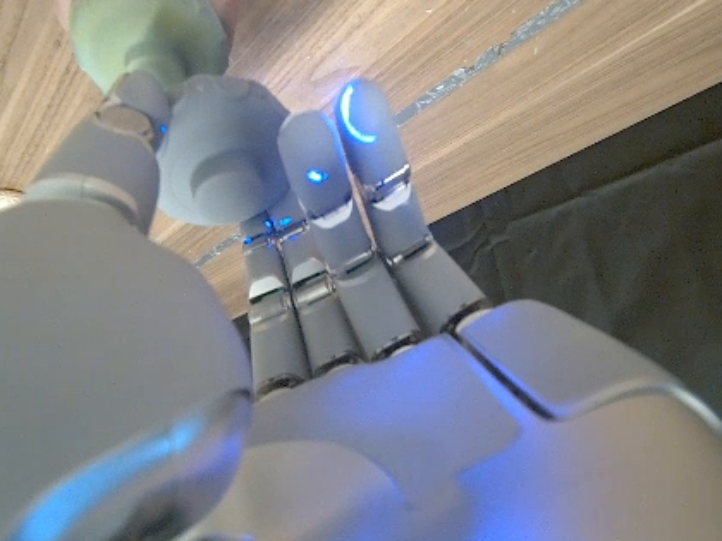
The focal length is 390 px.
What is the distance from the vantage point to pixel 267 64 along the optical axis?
26.9 cm

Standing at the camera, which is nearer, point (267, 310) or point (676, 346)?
point (267, 310)

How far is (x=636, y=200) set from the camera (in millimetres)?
474

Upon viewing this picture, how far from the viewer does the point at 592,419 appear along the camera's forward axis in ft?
0.195

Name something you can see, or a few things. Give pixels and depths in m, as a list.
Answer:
- green disk (146,23): 0.145 m

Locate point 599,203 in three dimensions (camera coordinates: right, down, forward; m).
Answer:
(0.286, -0.074, 0.495)

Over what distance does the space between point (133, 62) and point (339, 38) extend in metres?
0.156

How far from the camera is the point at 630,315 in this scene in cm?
46.6

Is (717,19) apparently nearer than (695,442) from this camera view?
No

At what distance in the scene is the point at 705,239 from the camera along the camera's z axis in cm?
43.5

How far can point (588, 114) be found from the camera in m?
0.439

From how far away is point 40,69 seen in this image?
8.91 inches

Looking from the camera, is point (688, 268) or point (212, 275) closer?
point (688, 268)

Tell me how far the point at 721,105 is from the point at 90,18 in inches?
22.65

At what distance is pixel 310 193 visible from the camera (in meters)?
0.105

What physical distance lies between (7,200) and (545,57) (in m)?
0.468

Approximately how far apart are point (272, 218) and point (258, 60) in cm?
17.5

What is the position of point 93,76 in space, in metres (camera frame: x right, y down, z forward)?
(-0.118, -0.079, 0.161)
